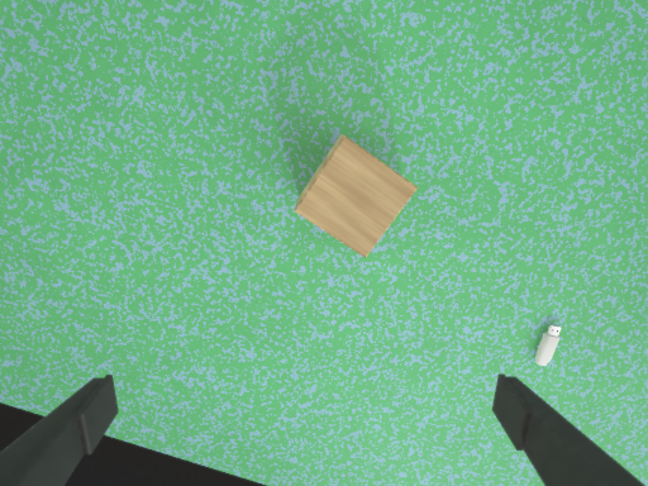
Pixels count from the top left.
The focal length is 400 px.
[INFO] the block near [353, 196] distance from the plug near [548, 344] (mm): 175
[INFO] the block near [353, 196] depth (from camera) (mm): 198
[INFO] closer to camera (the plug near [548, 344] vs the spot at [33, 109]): spot at [33, 109]
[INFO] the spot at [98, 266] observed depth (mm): 256
